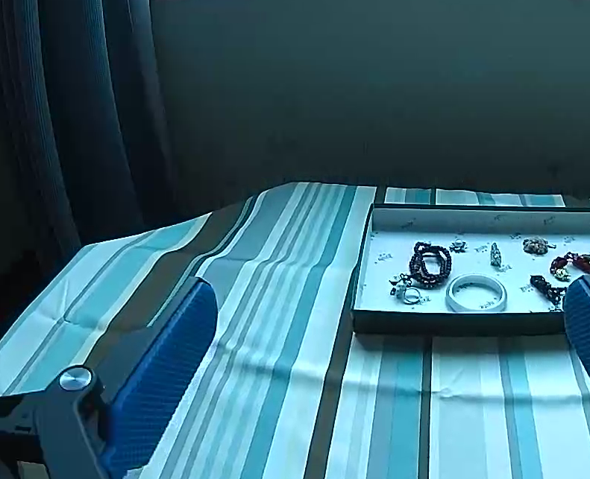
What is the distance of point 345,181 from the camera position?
39.52 inches

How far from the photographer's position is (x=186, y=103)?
0.997 m

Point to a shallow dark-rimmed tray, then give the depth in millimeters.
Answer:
(467, 324), 422 millimeters

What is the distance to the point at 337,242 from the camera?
0.620 metres

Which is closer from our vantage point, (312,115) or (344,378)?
(344,378)

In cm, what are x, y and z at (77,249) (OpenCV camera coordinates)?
(-46.2, 3.8, 89.2)

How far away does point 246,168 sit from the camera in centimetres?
105.2

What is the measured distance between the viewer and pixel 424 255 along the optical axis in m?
0.550

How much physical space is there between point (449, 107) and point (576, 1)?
0.337m

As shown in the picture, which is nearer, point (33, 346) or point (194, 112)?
point (33, 346)

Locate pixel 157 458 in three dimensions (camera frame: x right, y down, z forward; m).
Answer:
(-0.127, 0.192, 0.355)

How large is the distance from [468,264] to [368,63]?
49.4 centimetres

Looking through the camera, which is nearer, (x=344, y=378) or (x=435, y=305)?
(x=344, y=378)

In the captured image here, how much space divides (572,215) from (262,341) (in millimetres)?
431

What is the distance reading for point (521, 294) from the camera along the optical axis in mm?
466

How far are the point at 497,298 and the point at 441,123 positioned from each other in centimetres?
50.6

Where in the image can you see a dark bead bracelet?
[430,263]

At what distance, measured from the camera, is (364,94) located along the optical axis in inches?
34.53

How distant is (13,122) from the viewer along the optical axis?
79.7cm
